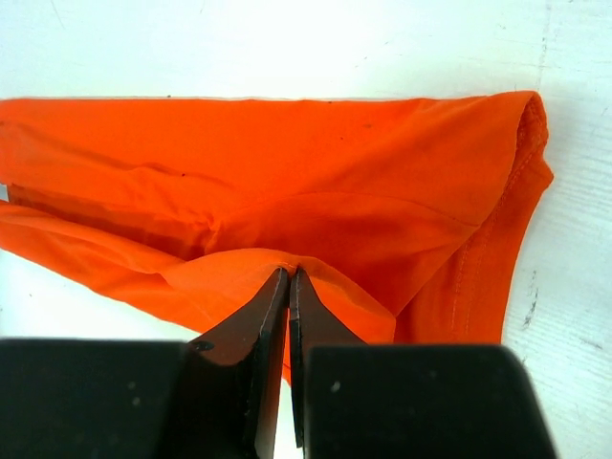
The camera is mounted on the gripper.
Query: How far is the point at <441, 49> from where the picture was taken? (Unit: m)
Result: 0.212m
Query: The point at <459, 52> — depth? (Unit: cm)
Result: 20.8cm
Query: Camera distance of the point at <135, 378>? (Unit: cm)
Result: 3.1cm
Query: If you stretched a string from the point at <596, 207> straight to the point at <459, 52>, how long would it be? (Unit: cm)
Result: 11.0cm
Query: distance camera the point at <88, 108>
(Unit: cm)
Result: 38.5cm
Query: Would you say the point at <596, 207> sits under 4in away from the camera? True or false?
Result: False
